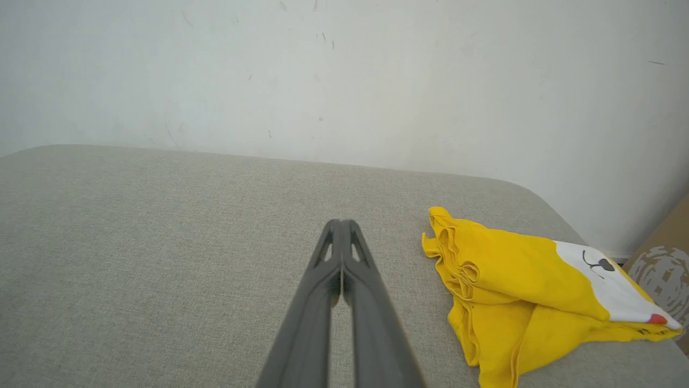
Input: how far away is point [236, 16] from point [153, 303]
Answer in meters. Format: JSON
Output: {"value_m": 0.531}
Input: Let me know whether point [215, 69] is farther from the camera than 1 m. Format: JSON
Output: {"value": false}
Input: Is point [236, 16] nearer the camera than point [194, 186] is? Format: JSON
Output: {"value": false}
Input: How far is point [423, 302] from where the picture was taken? Answer in meters. Format: JSON
Output: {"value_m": 0.254}
Input: Looking at this photo, what's the depth of point [547, 52]? Answer in meters. Format: JSON
Output: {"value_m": 0.498}
Input: How far off is point [194, 186] from point [215, 69]? Answer in meters. Format: JSON
Output: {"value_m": 0.324}
